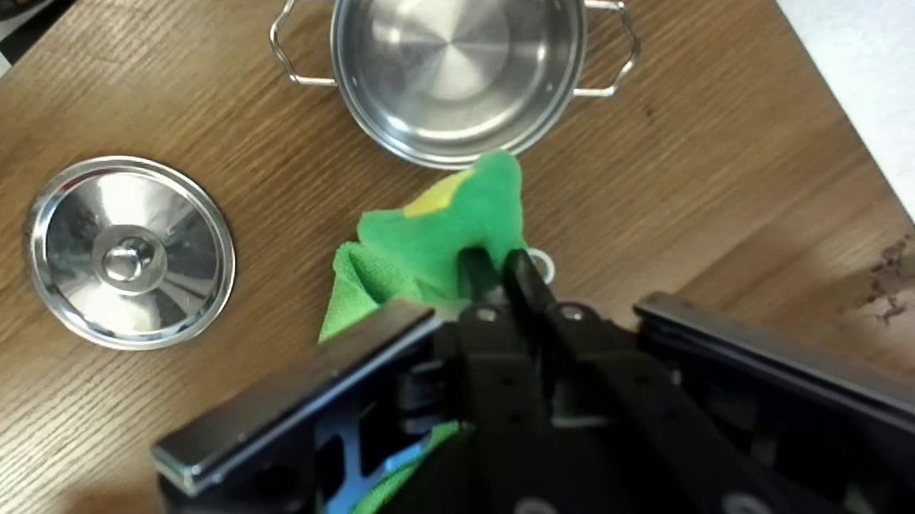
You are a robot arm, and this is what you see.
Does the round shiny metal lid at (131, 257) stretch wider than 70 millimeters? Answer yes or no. Yes.
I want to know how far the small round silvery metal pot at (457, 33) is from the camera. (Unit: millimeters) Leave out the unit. 258
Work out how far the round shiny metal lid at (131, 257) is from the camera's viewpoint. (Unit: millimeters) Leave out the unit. 283
